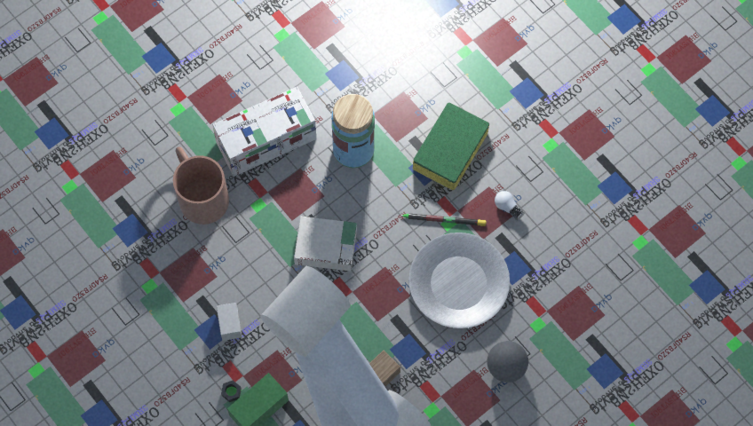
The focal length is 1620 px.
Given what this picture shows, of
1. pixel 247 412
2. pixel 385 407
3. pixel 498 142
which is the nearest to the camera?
pixel 385 407

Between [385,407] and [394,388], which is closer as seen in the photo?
[385,407]

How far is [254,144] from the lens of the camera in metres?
2.36

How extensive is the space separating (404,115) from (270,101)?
0.694ft

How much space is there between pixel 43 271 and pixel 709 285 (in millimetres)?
975

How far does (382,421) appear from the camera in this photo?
180.1cm

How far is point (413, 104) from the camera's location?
2.46m

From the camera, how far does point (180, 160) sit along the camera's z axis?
239.2 centimetres

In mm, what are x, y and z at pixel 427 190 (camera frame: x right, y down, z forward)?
(76, -34, 2414)

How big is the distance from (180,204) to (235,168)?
10.1 centimetres

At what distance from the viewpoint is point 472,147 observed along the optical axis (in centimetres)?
240.1

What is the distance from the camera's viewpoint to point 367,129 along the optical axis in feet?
7.59

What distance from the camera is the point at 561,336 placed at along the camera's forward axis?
91.95 inches

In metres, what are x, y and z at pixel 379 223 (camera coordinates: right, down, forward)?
(0.005, 0.015, 2.395)

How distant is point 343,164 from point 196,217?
0.765 ft

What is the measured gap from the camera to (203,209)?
7.659 feet

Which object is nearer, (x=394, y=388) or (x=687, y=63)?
(x=394, y=388)

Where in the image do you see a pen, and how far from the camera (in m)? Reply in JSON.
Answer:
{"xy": [445, 219], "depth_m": 2.389}
